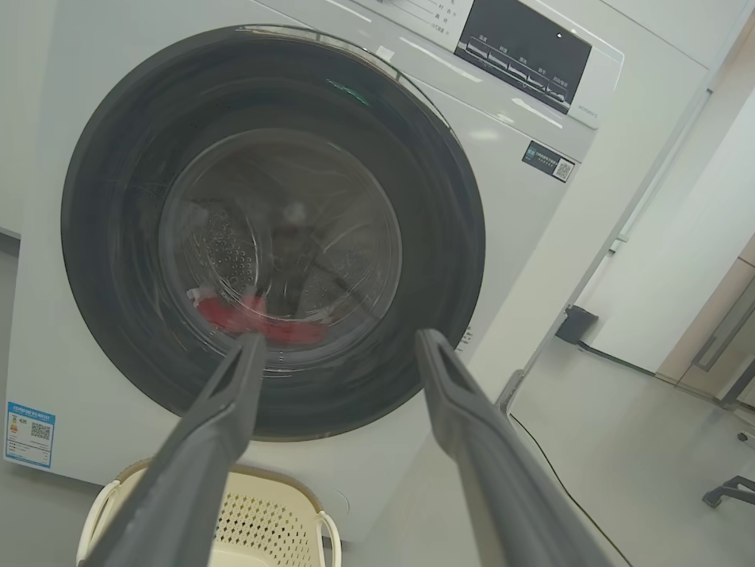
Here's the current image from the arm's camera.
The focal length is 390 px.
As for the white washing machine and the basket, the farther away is the basket.
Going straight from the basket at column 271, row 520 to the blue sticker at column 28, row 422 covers 344 mm.
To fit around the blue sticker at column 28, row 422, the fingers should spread 62 mm.
